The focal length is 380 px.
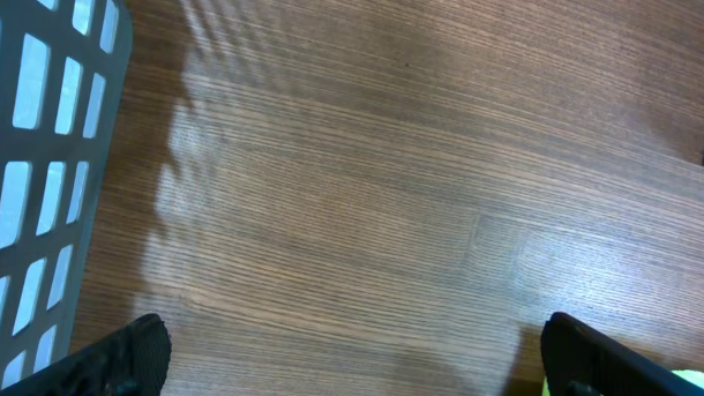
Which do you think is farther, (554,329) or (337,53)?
(337,53)

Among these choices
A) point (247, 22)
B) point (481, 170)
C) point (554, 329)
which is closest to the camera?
point (554, 329)

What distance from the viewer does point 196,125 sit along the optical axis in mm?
214

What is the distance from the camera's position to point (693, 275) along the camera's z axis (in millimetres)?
270

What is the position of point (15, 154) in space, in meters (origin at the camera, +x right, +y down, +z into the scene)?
(-0.109, -0.014, 0.122)

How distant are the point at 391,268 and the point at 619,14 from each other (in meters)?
0.228

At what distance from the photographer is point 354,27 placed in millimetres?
223

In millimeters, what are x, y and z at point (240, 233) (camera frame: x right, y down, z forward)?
(-65, 21, 221)

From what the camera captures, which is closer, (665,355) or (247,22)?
(247,22)

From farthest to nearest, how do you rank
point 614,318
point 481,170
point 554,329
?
point 614,318
point 481,170
point 554,329

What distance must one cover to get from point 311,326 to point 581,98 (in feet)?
0.758

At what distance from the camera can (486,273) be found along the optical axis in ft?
0.806

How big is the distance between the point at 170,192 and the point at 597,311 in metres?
0.294

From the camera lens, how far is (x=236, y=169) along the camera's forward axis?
219mm

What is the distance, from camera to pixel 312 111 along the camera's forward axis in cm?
22.3

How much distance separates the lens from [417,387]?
244 mm

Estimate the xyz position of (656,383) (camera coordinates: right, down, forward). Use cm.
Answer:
(4.9, 3.0, 5.9)

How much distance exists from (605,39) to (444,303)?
0.206m

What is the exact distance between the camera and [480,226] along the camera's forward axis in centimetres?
24.3

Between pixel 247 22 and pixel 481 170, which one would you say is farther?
pixel 481 170

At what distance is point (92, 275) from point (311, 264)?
0.401 feet

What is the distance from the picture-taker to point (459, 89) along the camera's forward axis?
235 mm

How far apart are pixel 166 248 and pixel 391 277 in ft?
0.442
